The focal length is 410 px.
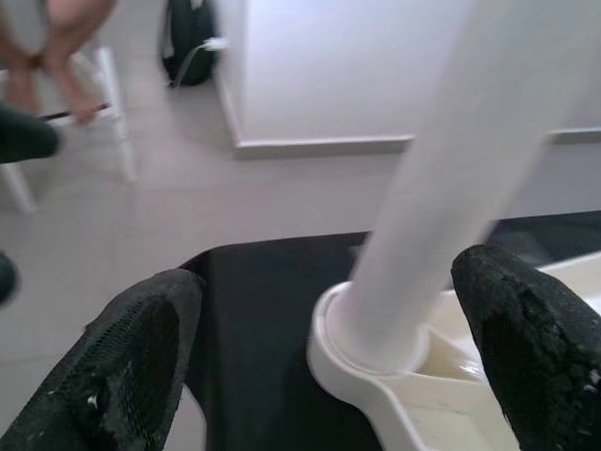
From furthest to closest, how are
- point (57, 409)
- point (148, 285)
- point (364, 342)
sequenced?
point (364, 342) → point (148, 285) → point (57, 409)

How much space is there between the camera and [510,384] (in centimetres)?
7.6

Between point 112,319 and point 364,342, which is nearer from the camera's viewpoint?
point 112,319

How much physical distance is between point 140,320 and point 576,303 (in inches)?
2.97

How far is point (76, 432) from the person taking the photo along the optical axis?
5.8 cm

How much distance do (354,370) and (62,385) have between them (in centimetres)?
18.0

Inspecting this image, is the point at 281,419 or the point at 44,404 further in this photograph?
the point at 281,419

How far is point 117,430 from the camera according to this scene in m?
0.063

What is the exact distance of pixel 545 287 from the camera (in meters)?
0.073

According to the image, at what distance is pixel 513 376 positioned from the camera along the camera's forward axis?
75 mm

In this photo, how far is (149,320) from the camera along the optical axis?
74mm

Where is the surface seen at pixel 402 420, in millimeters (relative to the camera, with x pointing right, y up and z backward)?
(48, -92, -194)

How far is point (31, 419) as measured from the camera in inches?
2.23

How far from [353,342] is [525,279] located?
0.524 feet

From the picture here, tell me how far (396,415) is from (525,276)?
5.74 inches

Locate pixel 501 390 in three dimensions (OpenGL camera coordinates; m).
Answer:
(0.039, -0.032, -0.081)

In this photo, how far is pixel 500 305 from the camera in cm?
8.0

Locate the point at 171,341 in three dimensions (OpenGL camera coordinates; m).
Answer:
(-0.026, -0.023, -0.082)

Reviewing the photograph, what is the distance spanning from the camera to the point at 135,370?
6.8 cm

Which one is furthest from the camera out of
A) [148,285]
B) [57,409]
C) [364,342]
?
[364,342]

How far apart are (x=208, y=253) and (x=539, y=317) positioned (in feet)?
0.888

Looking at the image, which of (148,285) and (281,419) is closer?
(148,285)

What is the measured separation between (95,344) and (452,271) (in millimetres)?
84
